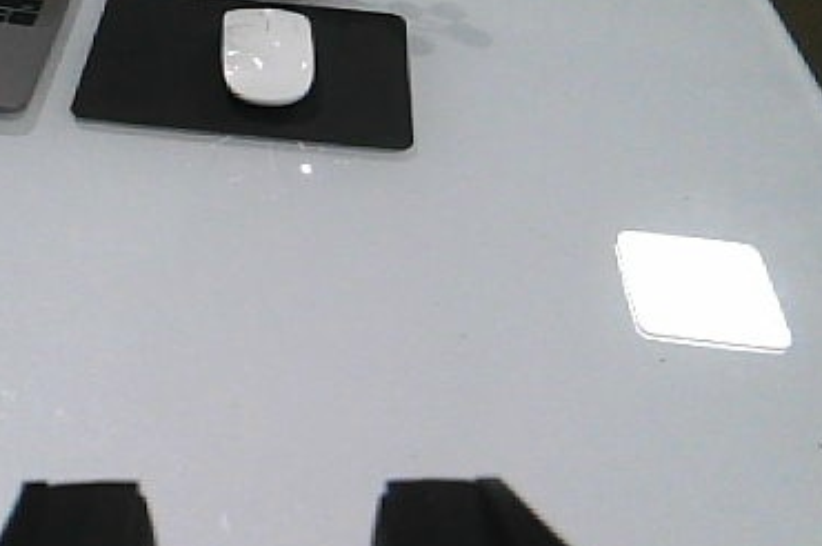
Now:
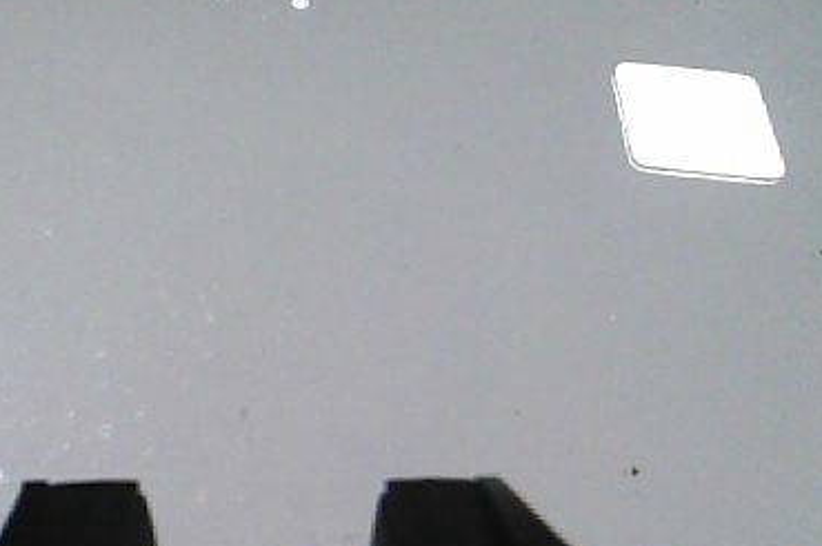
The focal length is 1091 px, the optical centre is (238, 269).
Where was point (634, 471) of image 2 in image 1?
out of view
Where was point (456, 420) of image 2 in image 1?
out of view
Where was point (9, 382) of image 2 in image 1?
out of view
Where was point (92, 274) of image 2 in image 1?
[107, 458]
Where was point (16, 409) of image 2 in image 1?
out of view
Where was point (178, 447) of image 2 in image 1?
out of view
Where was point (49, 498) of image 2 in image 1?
on the gripper
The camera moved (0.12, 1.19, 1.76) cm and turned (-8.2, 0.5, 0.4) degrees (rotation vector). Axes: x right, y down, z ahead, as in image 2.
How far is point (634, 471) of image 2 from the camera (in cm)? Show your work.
In image 1: out of view, so can't triangulate
Depth ≈ 42.0 cm
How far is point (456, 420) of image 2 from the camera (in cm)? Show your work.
In image 1: out of view, so can't triangulate
Depth ≈ 42.5 cm
